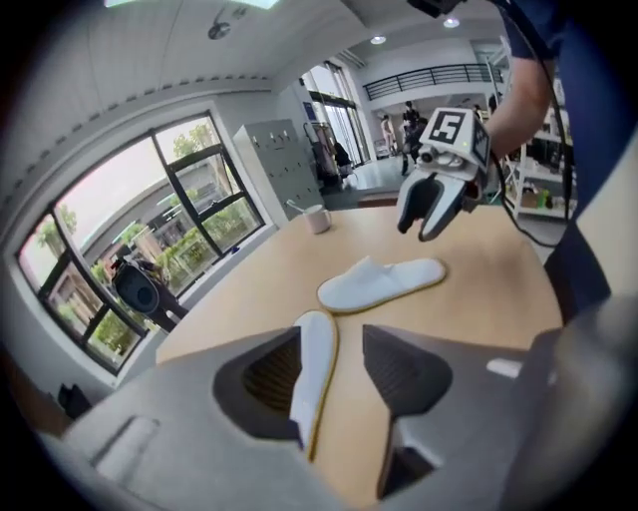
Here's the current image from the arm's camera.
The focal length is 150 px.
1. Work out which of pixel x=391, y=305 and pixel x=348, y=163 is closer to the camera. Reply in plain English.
Going with pixel x=391, y=305.
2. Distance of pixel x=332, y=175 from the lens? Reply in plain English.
The depth is 2.88 m.
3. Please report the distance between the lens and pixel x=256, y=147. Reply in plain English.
It's about 1.56 m away.
